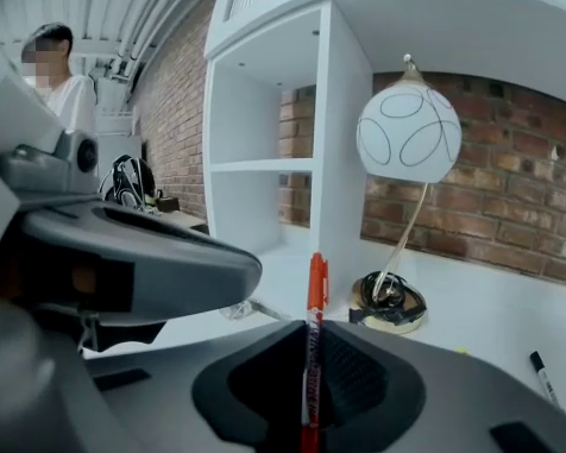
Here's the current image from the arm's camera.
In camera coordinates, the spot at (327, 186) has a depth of 8.9 in.
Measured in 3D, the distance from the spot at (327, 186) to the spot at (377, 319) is 8.6 in.
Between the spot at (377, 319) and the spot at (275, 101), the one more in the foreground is the spot at (377, 319).
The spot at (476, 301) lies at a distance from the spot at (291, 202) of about 24.1 in.
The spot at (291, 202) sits 25.0 in from the camera.
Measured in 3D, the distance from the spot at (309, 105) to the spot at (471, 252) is 25.0 in.
